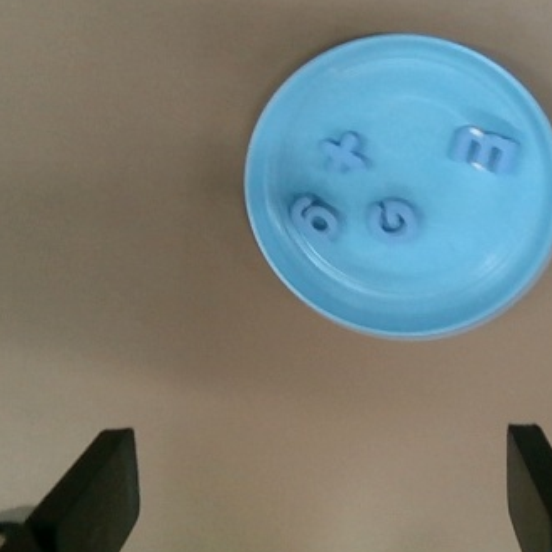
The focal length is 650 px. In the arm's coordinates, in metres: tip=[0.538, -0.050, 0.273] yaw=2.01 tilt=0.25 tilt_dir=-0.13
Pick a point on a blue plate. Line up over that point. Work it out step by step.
Blue plate: pixel (406, 173)
Spot straight below the gripper: (399, 161)
Gap right in the picture ≈ 0.004 m
Gap up in the picture ≈ -0.008 m
Picture right, in the arm's axes = (cos(yaw), sin(yaw)) = (cos(2.01), sin(2.01)) = (-0.425, 0.905)
Picture up, in the arm's axes = (-sin(yaw), cos(yaw)) = (-0.905, -0.425)
Move = gap right · picture right + gap up · picture up = 0.004 · (-0.425, 0.905) + (-0.008) · (-0.905, -0.425) = (0.006, 0.007) m
New position = tip + move = (0.538, -0.050) + (0.006, 0.007) = (0.544, -0.043) m
Length of the move = √(0.006² + 0.007²) = 0.009 m
Already lined up (within 0.02 m)? 0.009 < 0.02, so yes
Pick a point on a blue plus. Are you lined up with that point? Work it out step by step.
Blue plus: pixel (344, 153)
Spot straight below the gripper: (399, 161)
Gap right in the picture ≈ -0.035 m
Gap up in the picture ≈ 0.005 m
Picture right, in the arm's axes = (cos(yaw), sin(yaw)) = (cos(2.01), sin(2.01)) = (-0.425, 0.905)
Picture up, in the arm's axes = (-sin(yaw), cos(yaw)) = (-0.905, -0.425)
Move = gap right · picture right + gap up · picture up = -0.035 · (-0.425, 0.905) + 0.005 · (-0.905, -0.425) = (0.010, -0.034) m
New position = tip + move = (0.538, -0.050) + (0.010, -0.034) = (0.548, -0.084) m
Length of the move = √(0.010² + (-0.034)²) = 0.035 m
Lined up (within 0.02 m)? 0.035 ≥ 0.02, so no
